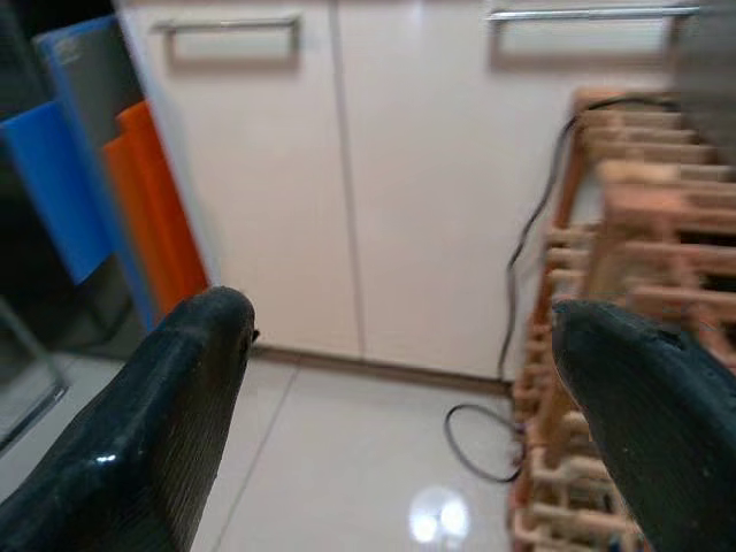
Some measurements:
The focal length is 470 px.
Estimate the camera's range to the spot at pixel <681, 177>. Give it in centimeters. No need to be exact. Leave out the unit. 37
What depth does the camera see the spot at pixel <483, 107> at in centimeters? No need to be exact. Leave out the unit. 59
Estimate how far from the lens the wooden rack at <621, 231> is. Give it in centimeters. No need to be exact. Leave out the unit. 35
By what amount is the spot at pixel <416, 521> deeper than the spot at pixel <167, 436> in centimeters? No need to be exact. Leave out the unit. 71
Which has the larger depth value, the spot at pixel <656, 353> or the spot at pixel <114, 237>? spot at pixel <114, 237>
The spot at pixel <205, 329> is how far from the camera in centimeters? No need to be exact. Leave out the unit. 8
Measure how far the spot at pixel <656, 353> and the wooden rack at <621, 231> are from each other. Give it in centimeters. No need to be exact. Leave out the unit. 32
